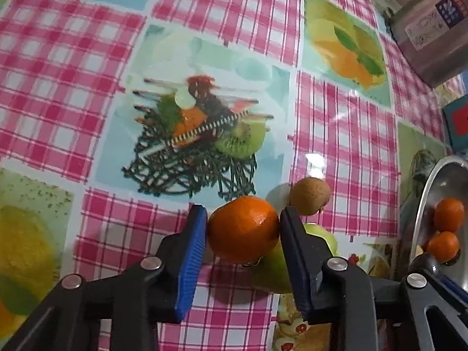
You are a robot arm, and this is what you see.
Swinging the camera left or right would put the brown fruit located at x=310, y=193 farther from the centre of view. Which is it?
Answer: left
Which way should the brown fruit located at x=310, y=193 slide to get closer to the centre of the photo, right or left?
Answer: left
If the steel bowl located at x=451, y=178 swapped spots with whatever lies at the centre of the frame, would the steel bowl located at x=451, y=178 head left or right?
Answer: left
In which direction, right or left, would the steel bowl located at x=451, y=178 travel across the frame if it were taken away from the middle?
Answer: right
